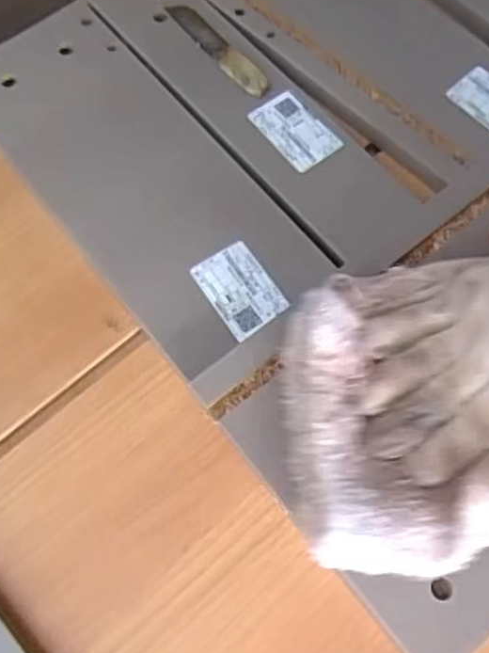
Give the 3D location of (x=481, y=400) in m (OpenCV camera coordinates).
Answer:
(0.121, 0.037, 0.336)

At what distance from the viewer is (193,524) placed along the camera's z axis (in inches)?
14.80

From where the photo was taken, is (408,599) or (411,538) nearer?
(411,538)

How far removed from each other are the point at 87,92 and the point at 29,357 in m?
0.194

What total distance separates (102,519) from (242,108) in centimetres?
28.6

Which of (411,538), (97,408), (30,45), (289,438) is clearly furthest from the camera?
(30,45)

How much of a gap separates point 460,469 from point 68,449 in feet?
0.720

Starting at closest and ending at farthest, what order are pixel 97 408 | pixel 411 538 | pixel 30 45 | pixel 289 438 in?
1. pixel 411 538
2. pixel 289 438
3. pixel 97 408
4. pixel 30 45

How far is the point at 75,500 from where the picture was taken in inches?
14.89

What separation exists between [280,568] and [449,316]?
16.8cm

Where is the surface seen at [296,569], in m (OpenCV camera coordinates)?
(0.029, 0.135, 0.369)

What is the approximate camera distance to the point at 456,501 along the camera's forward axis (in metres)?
0.325

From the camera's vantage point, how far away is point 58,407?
40.3cm

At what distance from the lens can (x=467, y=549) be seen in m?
0.325

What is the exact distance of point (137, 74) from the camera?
46.5cm

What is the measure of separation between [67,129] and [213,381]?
8.46 inches

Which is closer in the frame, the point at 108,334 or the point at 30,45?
the point at 108,334

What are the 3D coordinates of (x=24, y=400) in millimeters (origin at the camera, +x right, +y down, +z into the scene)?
(-134, 45, 403)

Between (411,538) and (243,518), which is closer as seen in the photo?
(411,538)

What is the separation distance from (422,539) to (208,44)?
0.365m

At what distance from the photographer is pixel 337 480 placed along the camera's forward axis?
32.5 cm

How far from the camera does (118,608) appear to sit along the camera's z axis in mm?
360

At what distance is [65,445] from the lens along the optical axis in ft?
1.275
